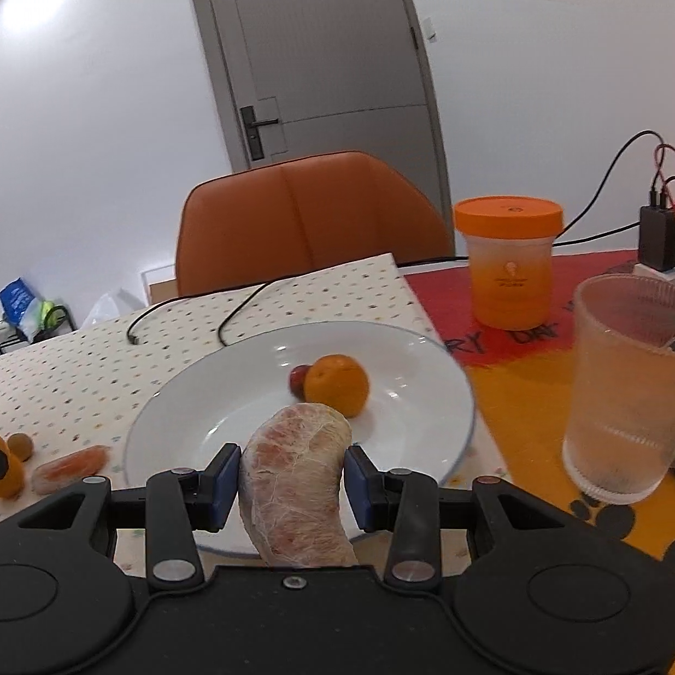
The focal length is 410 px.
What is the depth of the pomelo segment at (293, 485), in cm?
11.9
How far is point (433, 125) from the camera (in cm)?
144.1
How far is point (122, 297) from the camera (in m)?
1.756
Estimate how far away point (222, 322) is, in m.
0.457
